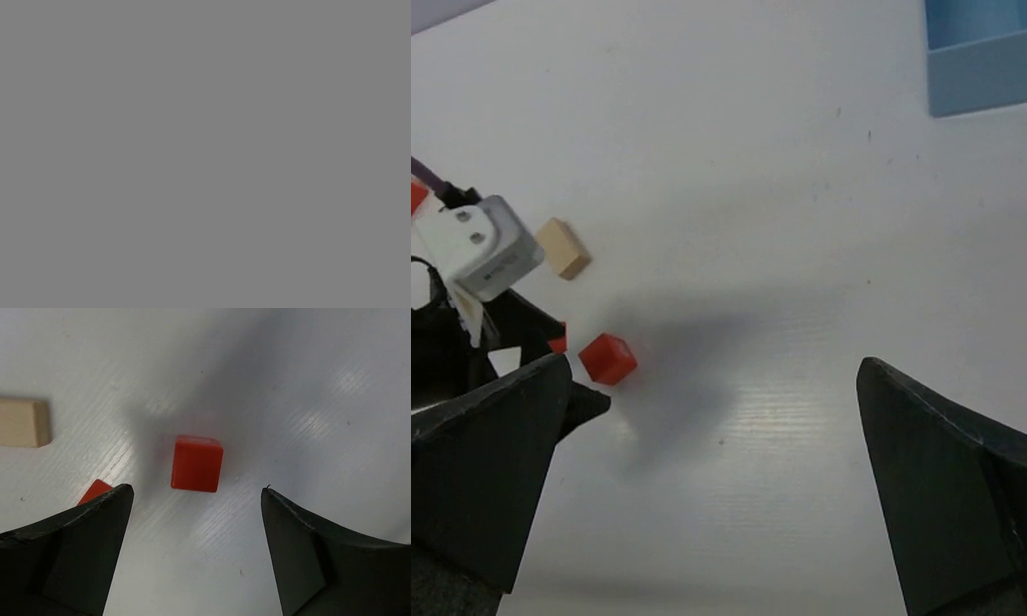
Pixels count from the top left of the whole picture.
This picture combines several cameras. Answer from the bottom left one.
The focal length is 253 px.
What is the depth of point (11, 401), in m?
0.151
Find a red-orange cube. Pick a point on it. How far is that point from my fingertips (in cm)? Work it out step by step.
Where the fingertips would meet: at (195, 492), depth ≈ 14.9 cm
Red-orange cube: at (197, 463), depth ≈ 15.2 cm
Forward = object depth - fingertip depth = 15.2 - 14.9 = 0.3 cm
Right of the fingertips ≈ 0.1 cm
Down from the fingertips ≈ -1.7 cm
Total distance = √(forward² + right² + down²) = √(0.3² + 0.1² + (-1.7)²) = 1.7 cm
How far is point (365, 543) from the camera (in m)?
0.068
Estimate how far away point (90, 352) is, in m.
0.158
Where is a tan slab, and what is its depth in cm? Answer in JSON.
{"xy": [24, 423], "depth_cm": 15.3}
